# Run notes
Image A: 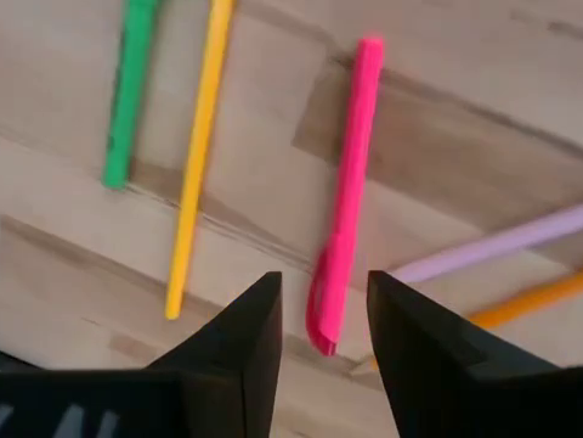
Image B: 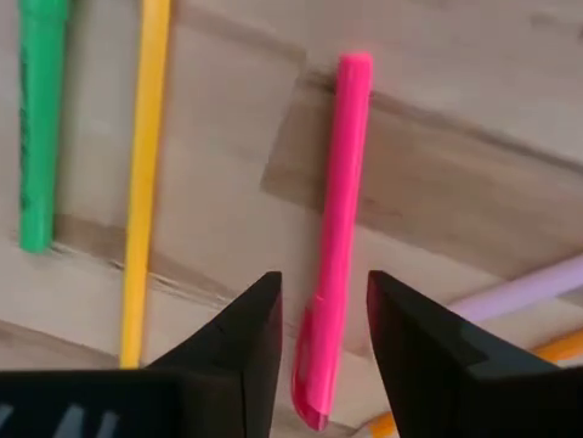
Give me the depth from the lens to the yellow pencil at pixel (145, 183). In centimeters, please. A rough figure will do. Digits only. 12
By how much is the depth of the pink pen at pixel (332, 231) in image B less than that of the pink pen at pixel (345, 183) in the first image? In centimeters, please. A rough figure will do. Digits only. 3
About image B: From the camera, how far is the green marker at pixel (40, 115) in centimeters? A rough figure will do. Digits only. 11
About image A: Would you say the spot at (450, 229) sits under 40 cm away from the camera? yes
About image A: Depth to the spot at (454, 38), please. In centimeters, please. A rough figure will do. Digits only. 14
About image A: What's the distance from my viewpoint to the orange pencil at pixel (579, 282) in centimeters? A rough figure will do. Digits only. 16
